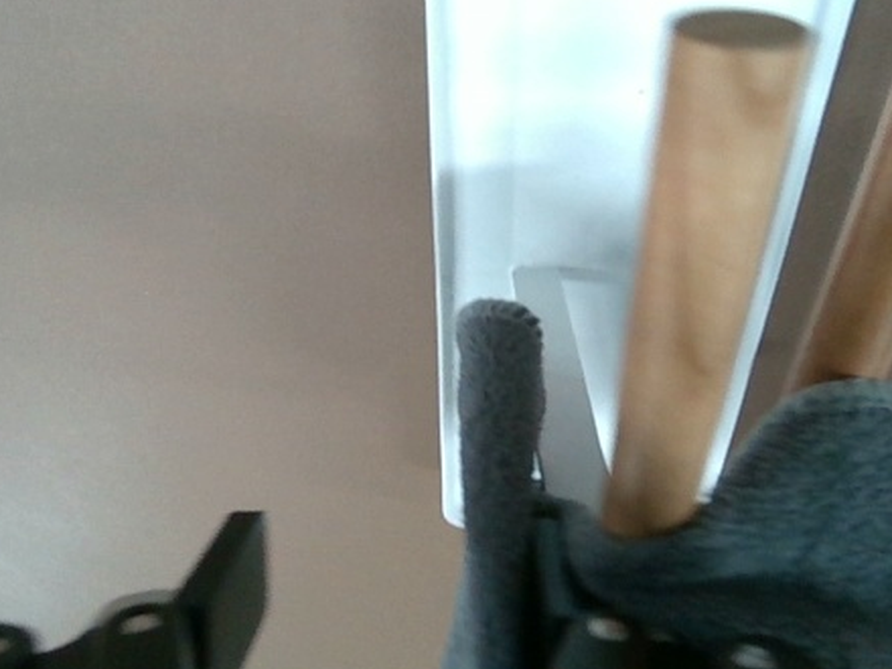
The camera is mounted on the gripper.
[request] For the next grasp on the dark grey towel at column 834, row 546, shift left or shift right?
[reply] right
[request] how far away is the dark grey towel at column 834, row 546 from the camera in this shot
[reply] 0.121 m
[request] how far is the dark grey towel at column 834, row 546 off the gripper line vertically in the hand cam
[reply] 0.026 m up
